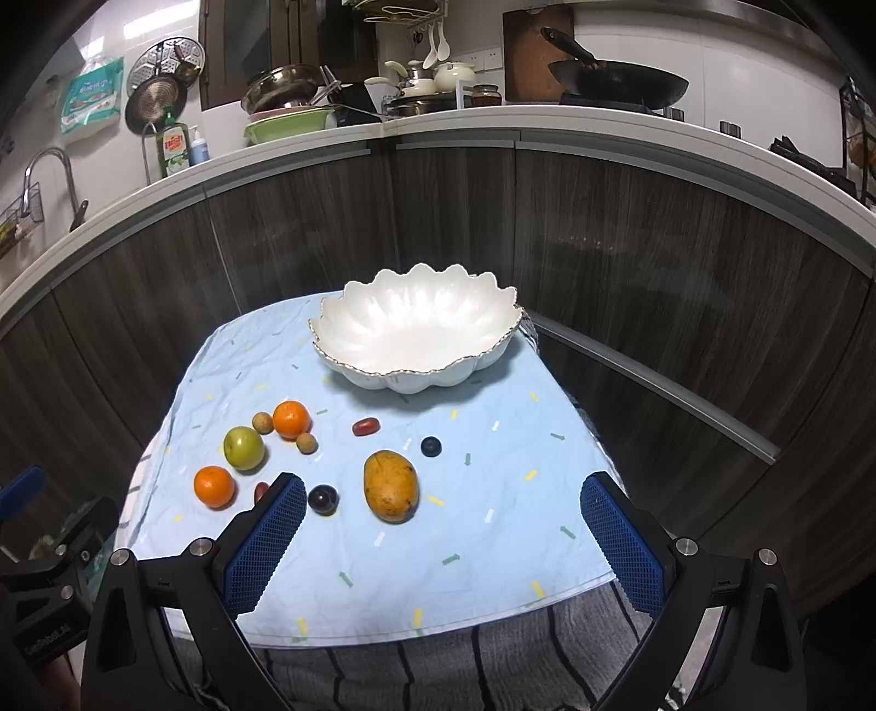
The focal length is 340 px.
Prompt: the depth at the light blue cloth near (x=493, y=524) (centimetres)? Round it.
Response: 27 centimetres

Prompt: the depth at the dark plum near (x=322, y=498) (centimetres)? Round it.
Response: 28 centimetres

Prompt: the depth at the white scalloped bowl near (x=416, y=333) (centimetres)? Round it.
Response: 51 centimetres

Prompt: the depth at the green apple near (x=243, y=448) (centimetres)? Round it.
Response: 30 centimetres

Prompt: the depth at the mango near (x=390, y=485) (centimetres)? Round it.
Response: 27 centimetres

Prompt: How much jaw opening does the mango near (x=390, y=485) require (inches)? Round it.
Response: 2 inches

